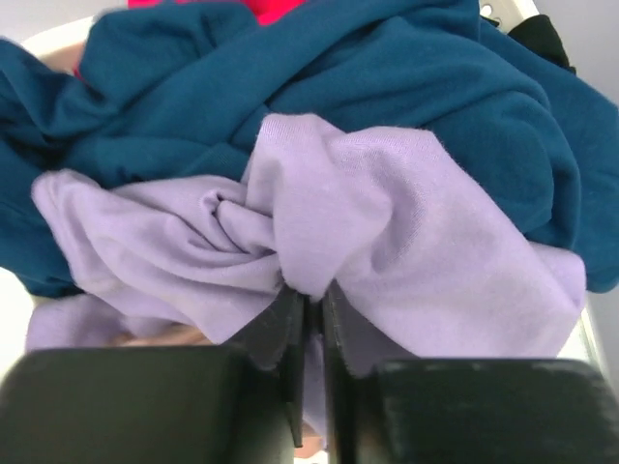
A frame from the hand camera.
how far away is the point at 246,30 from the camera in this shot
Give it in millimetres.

Around 183 millimetres.

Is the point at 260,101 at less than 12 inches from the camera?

Yes.

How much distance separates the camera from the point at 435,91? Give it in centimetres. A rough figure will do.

Around 16 centimetres.

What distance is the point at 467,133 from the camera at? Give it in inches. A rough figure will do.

Around 6 inches.

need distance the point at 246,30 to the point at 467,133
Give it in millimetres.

Around 115 millimetres.

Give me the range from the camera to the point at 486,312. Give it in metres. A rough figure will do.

Around 0.15 metres.

